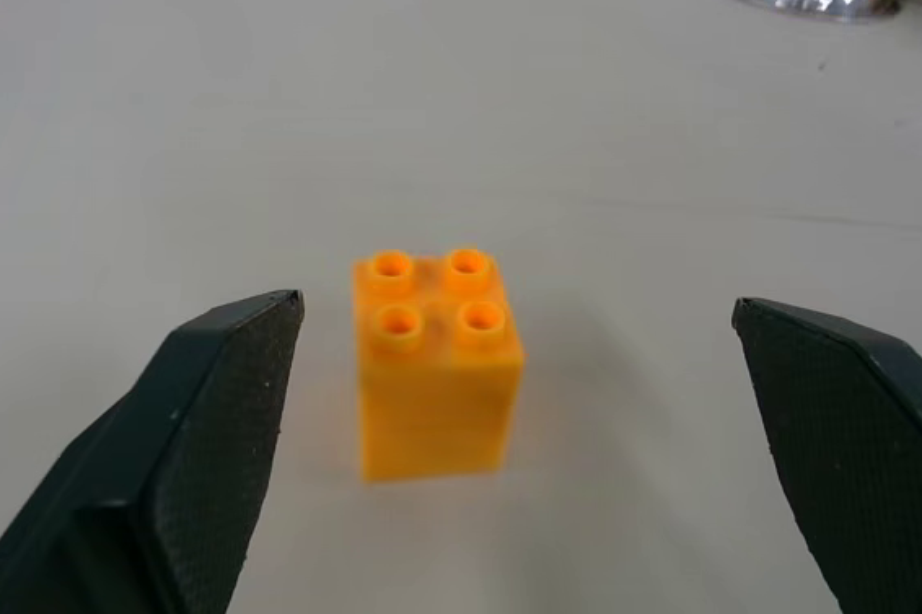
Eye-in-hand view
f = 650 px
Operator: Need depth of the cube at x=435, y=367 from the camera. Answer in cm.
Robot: Around 12.3 cm
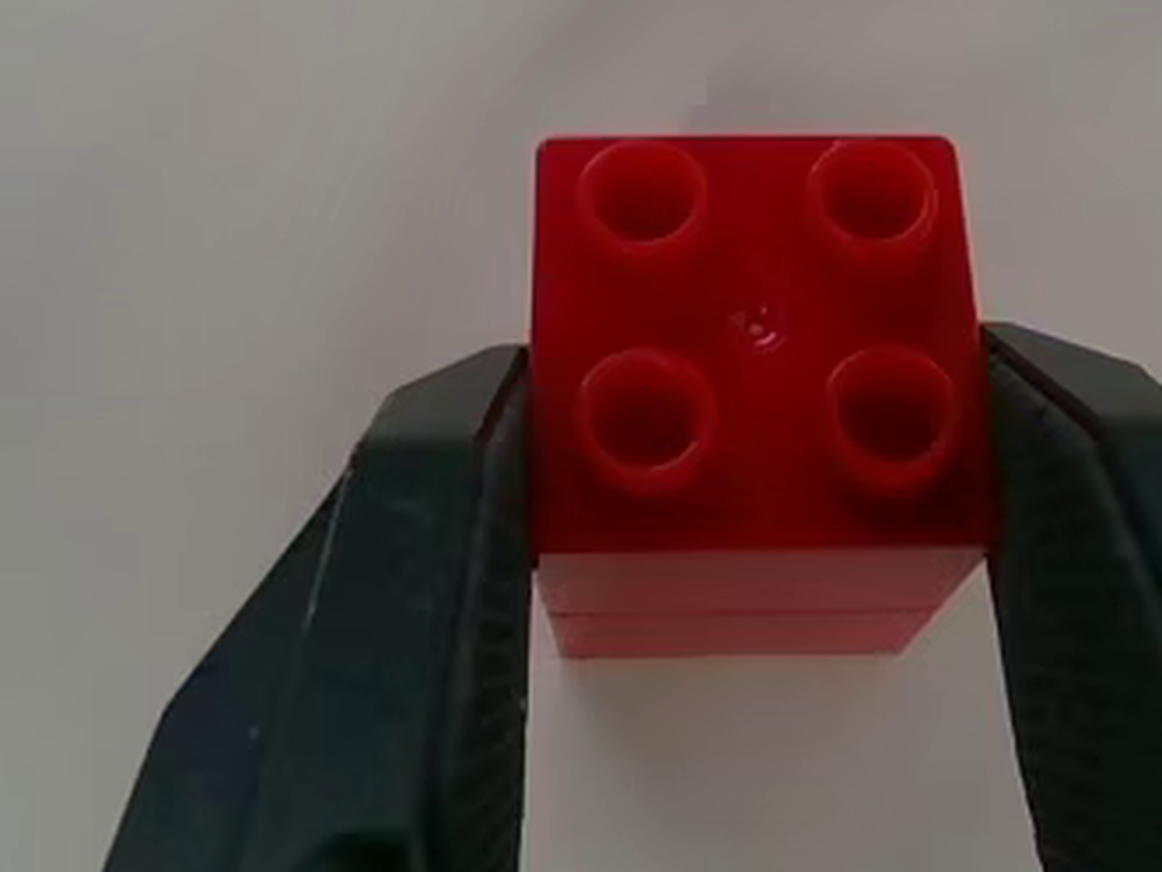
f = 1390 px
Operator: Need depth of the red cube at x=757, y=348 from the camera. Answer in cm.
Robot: Around 9.0 cm
